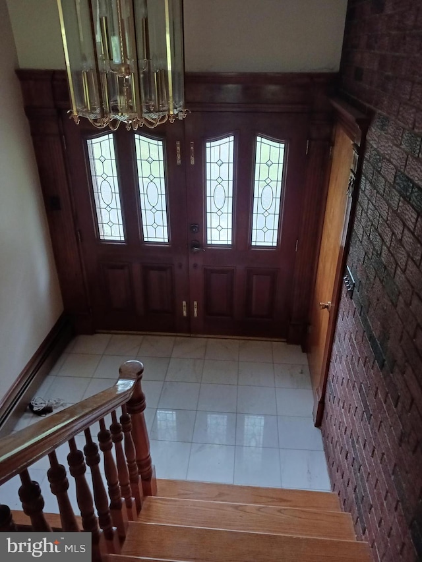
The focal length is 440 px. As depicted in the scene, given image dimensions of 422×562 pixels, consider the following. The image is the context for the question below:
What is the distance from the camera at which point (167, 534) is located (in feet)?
5.81

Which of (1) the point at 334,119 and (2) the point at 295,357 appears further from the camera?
(2) the point at 295,357

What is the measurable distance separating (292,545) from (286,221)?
2299mm

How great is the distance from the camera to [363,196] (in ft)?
7.23

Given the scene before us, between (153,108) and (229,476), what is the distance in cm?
219

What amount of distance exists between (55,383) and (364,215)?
8.65 feet

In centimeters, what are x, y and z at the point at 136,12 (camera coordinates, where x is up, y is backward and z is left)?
(90, -147, 25)

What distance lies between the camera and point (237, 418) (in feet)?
10.4

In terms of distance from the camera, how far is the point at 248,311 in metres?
3.88

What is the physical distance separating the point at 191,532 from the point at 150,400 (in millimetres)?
1566

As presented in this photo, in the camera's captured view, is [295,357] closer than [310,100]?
No

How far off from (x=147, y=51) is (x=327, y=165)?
196cm

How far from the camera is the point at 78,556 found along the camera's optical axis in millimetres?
1400

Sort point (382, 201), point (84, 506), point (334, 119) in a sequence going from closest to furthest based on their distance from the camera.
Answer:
point (84, 506), point (382, 201), point (334, 119)

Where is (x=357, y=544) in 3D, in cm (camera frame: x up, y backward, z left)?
(-111, -185, -62)

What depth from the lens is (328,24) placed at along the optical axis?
2.85 metres

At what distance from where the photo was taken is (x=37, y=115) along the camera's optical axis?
10.5ft

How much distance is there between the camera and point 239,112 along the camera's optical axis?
123 inches

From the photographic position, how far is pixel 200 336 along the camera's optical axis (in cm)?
402

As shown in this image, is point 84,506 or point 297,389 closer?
point 84,506

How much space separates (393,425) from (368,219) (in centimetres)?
96

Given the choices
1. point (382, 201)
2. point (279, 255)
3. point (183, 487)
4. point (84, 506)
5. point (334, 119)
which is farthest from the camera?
point (279, 255)

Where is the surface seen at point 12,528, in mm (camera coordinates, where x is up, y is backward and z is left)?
(-664, -1178, 532)
